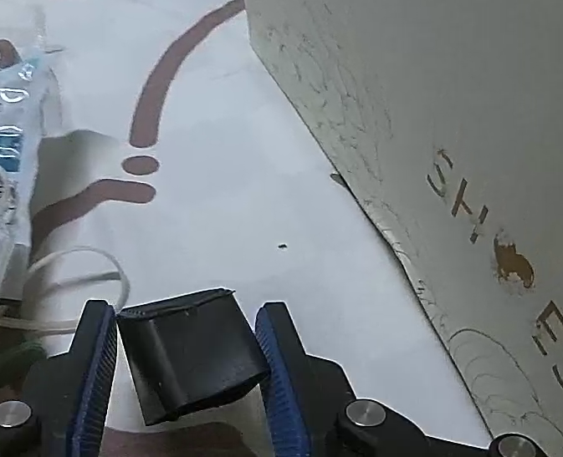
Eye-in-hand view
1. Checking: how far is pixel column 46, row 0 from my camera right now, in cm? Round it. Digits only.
28
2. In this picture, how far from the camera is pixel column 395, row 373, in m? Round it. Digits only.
0.14
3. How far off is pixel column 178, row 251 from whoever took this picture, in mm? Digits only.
169
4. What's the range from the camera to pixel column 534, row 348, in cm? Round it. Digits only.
10
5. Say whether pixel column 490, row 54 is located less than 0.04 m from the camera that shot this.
No
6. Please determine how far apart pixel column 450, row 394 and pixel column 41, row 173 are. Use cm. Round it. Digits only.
17
